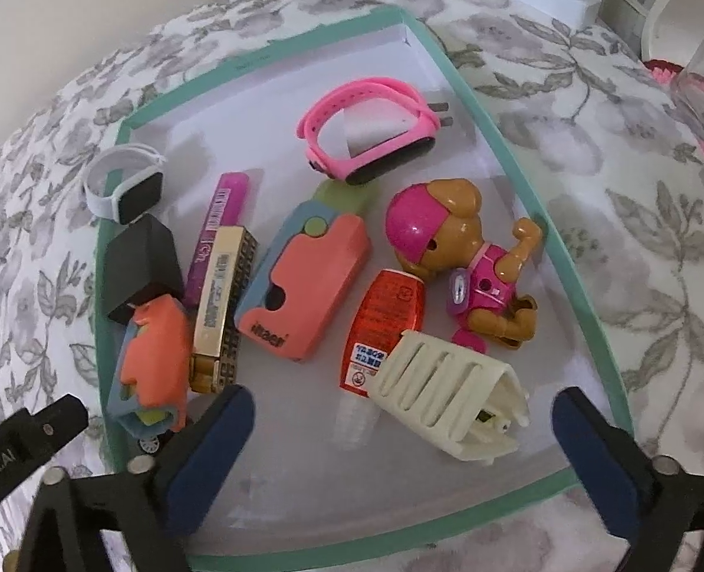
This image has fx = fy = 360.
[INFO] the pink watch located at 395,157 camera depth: 15.6 centimeters
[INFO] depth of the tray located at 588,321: 12.2 centimeters
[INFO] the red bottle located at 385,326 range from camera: 14.2 centimeters
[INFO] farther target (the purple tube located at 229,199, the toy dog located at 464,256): the purple tube
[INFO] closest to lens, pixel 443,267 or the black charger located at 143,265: pixel 443,267
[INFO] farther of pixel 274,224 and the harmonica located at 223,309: pixel 274,224
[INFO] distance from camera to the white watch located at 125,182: 18.4 centimeters
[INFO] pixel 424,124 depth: 14.8 centimeters
